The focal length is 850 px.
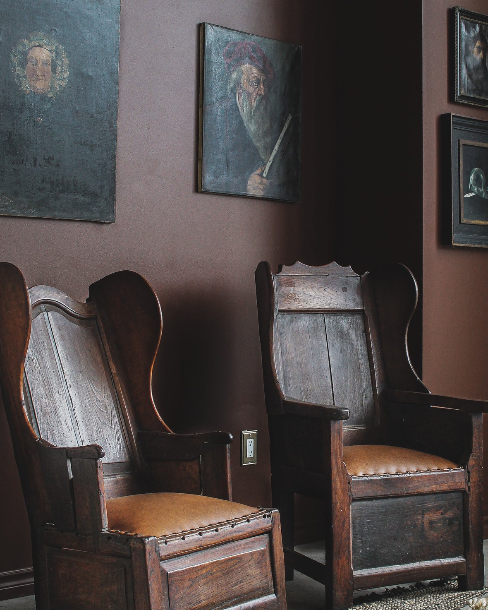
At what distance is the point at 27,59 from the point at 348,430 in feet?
5.80

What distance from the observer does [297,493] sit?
11.6 ft

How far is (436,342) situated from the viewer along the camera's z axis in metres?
3.58

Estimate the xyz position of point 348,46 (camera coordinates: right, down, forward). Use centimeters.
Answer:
(47, -117, 381)

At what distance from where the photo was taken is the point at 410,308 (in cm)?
324

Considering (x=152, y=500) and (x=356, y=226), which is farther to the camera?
(x=356, y=226)

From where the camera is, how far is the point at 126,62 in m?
3.19

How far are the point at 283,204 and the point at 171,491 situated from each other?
4.75ft

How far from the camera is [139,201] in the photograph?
323 centimetres

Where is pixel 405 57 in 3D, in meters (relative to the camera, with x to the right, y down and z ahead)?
(0.70, -1.06, 3.61)

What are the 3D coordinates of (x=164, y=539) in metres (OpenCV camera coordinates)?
(-0.21, 0.61, 2.20)

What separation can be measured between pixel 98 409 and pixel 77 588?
63cm

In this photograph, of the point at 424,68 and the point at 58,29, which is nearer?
the point at 58,29

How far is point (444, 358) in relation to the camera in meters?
3.61

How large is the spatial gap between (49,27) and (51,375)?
4.02ft

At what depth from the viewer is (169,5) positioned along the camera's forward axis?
330cm

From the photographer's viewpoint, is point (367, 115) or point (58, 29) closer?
point (58, 29)

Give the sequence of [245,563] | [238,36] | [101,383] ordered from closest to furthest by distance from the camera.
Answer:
[245,563] < [101,383] < [238,36]

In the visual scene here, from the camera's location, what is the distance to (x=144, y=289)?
9.21ft

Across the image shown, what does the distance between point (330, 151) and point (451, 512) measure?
173 centimetres

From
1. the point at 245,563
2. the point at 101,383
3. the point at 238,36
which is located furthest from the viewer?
the point at 238,36

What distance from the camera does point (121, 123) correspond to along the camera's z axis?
10.4 feet

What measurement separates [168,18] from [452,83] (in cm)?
125
